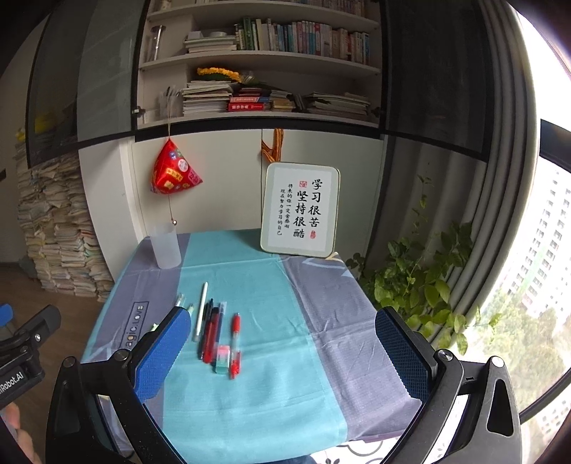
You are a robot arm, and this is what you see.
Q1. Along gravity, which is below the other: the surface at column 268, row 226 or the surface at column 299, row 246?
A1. The one that's lower is the surface at column 299, row 246.

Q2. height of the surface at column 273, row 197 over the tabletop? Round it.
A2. The surface at column 273, row 197 is 13 cm above the tabletop.

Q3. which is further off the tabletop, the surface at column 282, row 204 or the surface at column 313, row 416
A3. The one that's higher is the surface at column 282, row 204.

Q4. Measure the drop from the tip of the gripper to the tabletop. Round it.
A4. The fingertips are 22 cm off the tabletop.

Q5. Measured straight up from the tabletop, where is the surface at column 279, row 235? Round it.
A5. Measured up from the tabletop, the surface at column 279, row 235 is at 5 cm.

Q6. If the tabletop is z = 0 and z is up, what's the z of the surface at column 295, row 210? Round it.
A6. Measured up from the tabletop, the surface at column 295, row 210 is at 11 cm.

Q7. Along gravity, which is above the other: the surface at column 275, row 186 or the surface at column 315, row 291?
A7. The one that's higher is the surface at column 275, row 186.

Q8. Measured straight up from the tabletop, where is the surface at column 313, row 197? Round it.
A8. Relative to the tabletop, the height of the surface at column 313, row 197 is 14 cm.

